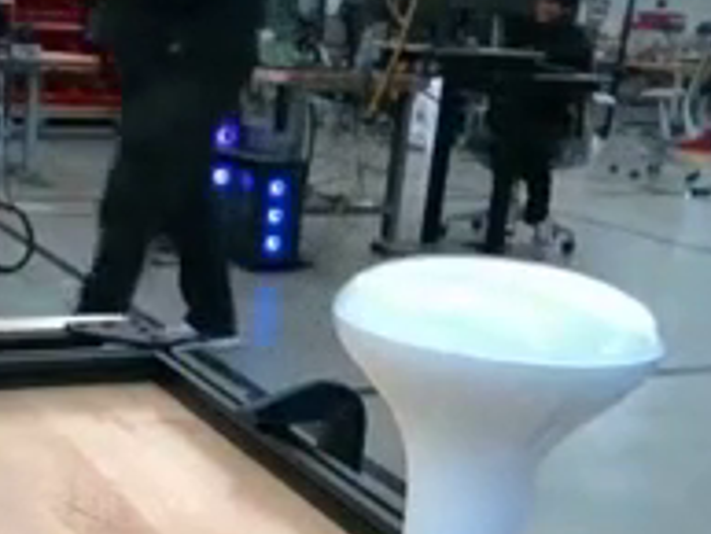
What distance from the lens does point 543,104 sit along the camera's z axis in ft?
17.022

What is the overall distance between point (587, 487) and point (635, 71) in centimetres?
340.0

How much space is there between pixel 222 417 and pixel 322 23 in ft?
16.399

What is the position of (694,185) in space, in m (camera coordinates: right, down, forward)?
(1.664, -0.382, 6.812)

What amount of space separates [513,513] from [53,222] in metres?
4.731

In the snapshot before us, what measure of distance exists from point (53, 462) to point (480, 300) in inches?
14.33

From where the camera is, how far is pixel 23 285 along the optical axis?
4411 mm

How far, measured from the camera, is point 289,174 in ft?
17.419

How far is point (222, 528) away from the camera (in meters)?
0.599

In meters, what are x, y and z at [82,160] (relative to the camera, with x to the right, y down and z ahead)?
(-1.339, -0.534, 5.860)

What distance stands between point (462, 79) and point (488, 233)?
0.765m

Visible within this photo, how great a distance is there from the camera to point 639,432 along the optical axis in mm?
3813

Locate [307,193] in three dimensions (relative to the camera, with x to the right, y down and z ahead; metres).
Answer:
(-0.257, -0.350, 5.995)

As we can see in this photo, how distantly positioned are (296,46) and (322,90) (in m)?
0.458

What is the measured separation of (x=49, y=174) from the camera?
5647 millimetres

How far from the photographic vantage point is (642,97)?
21.634 ft

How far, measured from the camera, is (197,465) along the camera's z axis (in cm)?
67.6

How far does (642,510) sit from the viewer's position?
3207mm
